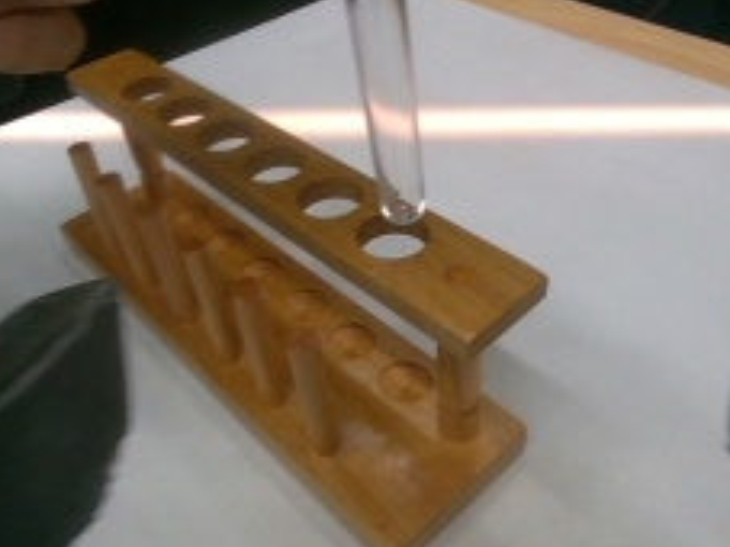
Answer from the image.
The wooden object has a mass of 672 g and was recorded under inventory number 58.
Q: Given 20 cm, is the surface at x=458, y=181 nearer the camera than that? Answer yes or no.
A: No
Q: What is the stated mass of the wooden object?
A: 672 g
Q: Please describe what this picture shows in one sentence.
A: A clear glass test tube is positioned over the nearest hole of an empty wooden test-tube rack, which stands on a white surface.
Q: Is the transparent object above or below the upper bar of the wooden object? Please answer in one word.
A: Above
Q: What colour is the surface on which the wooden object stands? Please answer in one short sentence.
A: The surface is white.
